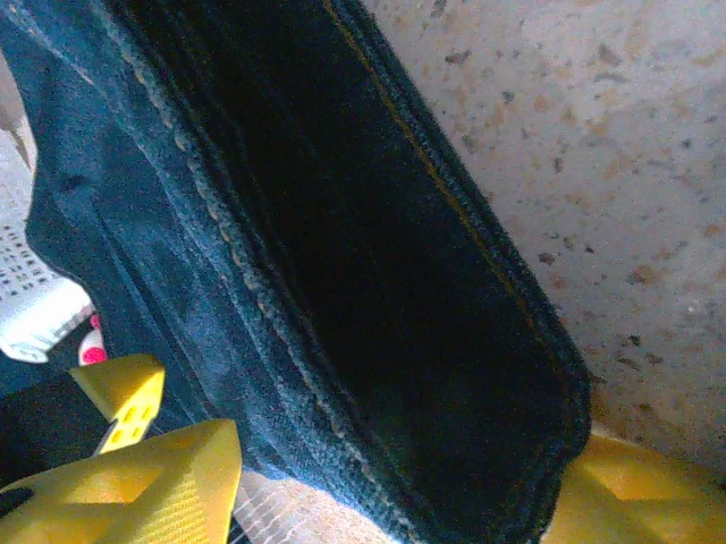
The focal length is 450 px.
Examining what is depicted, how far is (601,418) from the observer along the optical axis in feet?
0.247

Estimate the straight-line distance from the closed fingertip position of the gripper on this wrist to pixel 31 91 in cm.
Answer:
19.6

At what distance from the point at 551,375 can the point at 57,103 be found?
0.659 feet

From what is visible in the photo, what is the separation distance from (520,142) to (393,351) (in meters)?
0.047

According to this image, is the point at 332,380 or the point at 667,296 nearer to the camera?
the point at 667,296

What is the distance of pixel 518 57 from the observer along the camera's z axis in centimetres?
5.7

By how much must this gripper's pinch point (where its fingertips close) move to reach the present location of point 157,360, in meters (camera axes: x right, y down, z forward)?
(-0.115, 0.012, 0.150)

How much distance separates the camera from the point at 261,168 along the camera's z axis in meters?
0.084

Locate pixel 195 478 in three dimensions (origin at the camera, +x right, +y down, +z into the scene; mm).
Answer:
(-28, 33, 72)

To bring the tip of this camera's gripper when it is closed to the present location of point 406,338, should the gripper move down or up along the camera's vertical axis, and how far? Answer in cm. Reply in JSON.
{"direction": "up", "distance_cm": 2.2}

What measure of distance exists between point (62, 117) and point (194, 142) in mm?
145

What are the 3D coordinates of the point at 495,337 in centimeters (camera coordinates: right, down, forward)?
(2.3, 1.1, 7.8)

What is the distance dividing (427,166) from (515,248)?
0.019m

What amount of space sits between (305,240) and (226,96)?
30 mm

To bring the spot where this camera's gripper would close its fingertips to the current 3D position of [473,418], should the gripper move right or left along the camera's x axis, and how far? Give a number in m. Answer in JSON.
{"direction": "right", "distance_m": 0.019}

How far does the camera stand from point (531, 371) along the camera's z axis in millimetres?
75

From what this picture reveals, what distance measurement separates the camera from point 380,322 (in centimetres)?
9.1

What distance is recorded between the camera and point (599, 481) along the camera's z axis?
6.6 centimetres

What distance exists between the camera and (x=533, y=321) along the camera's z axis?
0.236ft

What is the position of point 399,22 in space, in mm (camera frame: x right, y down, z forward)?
(5, -39, 67)

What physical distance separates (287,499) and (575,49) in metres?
0.332

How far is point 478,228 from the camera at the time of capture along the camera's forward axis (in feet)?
0.235

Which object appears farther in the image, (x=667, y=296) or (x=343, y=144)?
(x=343, y=144)

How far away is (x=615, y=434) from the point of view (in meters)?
0.075
